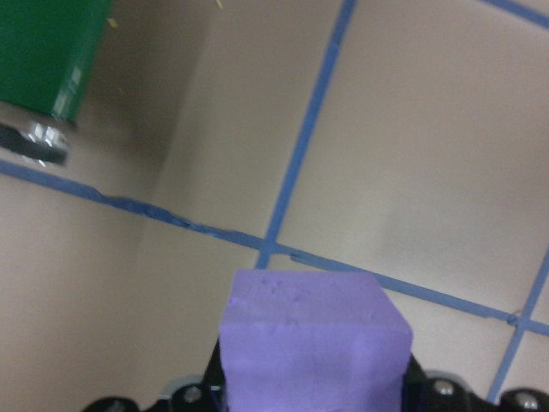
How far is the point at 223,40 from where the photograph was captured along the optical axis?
28.8 cm

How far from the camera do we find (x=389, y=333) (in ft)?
0.40

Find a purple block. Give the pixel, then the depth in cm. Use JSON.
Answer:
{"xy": [313, 334], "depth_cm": 12.3}

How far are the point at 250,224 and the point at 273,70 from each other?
4.61 inches

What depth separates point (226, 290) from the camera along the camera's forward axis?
31.4 cm

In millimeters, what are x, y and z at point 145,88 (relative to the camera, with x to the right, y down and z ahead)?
(-93, -84, 287)

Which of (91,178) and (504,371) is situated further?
(504,371)

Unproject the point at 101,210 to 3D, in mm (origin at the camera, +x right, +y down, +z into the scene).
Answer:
(-128, 4, 295)

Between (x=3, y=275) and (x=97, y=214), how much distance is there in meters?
0.08

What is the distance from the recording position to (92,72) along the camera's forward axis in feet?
0.93

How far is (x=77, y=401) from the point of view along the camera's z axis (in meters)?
0.31

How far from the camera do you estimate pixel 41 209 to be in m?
0.29

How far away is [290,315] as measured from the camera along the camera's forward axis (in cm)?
12.8

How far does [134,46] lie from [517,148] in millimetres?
308

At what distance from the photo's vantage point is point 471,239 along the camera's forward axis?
0.33 metres

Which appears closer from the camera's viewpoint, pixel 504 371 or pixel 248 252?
pixel 248 252

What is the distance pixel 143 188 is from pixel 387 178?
188mm

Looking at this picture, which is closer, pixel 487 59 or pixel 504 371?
pixel 487 59
